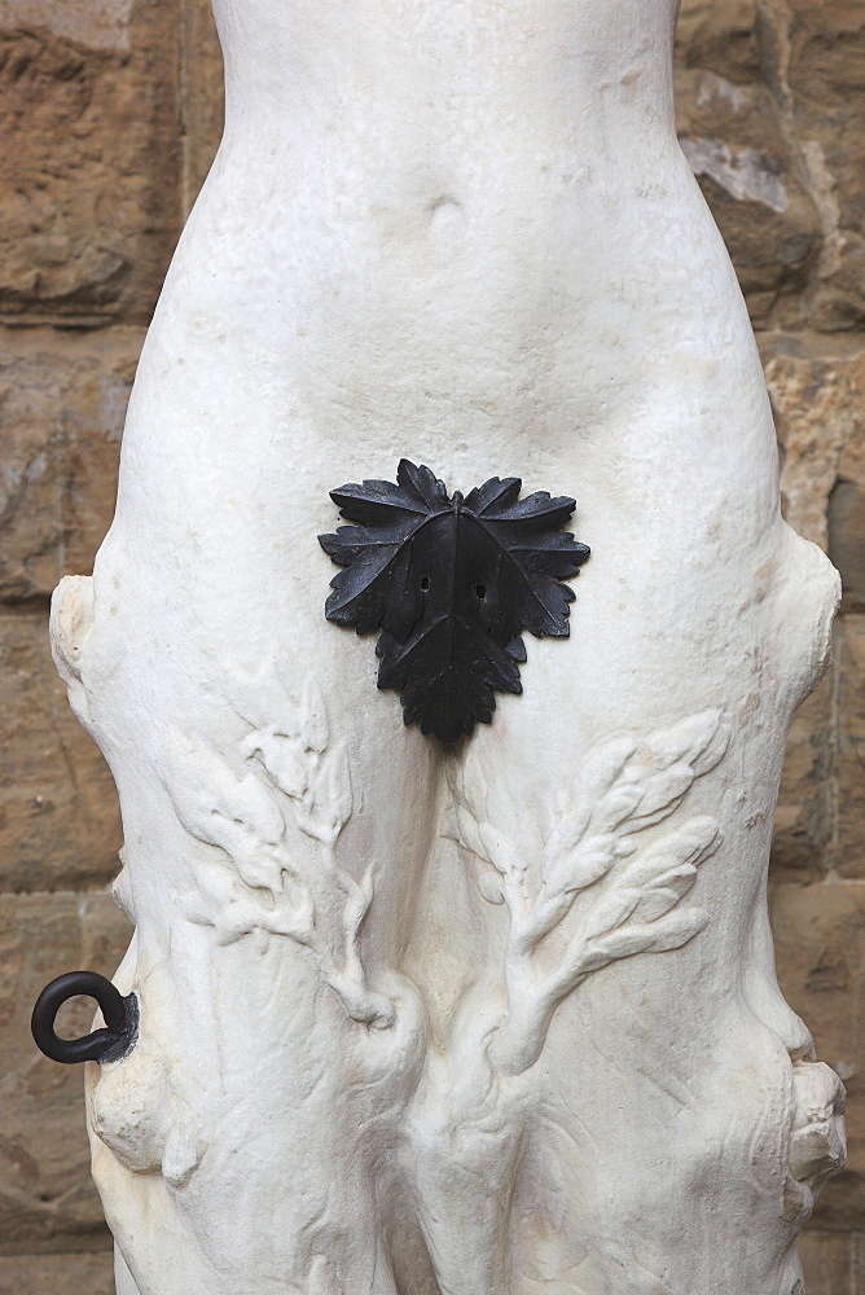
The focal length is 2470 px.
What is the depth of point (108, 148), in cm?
238.7
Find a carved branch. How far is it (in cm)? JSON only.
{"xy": [595, 870], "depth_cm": 167.4}
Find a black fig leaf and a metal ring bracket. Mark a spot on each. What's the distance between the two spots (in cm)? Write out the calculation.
Black fig leaf: at (451, 588), depth ≈ 170.0 cm
Metal ring bracket: at (95, 1040), depth ≈ 172.6 cm
Offset across the image ≈ 40.2 cm
Depth offset = 172.6 - 170.0 = 2.6 cm
Distance = sqrt(offset across the image^2 + depth offset^2) = sqrt(40.2^2 + 2.6^2) = 40.3 cm
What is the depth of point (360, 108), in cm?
164.7
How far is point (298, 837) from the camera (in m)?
1.67
